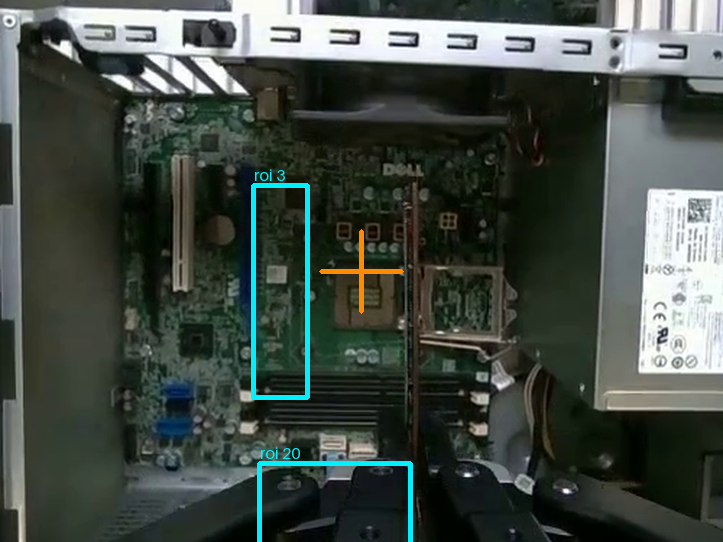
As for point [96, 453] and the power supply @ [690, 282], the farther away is point [96, 453].
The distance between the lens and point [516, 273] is 355 millimeters.
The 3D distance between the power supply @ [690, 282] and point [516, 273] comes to 125 millimeters.
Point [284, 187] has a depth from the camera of 371 millimeters.
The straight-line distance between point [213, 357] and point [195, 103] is 166 millimeters.
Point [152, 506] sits 378 millimeters from the camera.
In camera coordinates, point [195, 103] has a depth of 365 millimeters.
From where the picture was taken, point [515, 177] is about 367 millimeters away.
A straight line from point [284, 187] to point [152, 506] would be 226 millimeters long.
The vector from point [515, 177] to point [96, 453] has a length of 312 millimeters.
